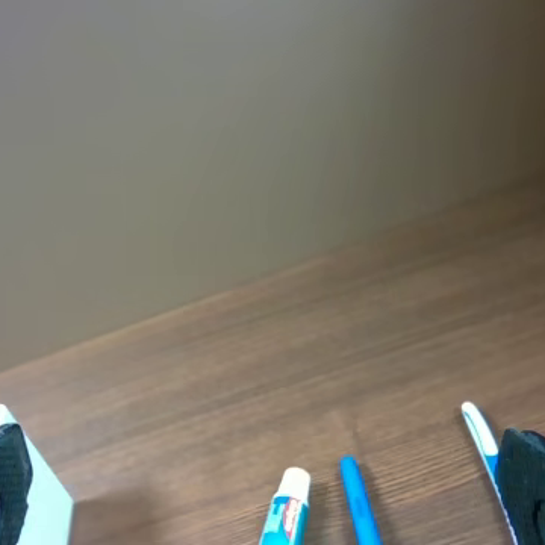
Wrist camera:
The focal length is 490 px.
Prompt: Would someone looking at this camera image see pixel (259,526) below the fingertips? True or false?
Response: True.

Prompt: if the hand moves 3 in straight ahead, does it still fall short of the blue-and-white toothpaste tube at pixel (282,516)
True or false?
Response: True.

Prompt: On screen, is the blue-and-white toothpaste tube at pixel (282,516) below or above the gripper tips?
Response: Below.

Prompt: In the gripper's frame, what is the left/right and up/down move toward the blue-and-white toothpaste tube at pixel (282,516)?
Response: Right 0.1 in, down 7.0 in.

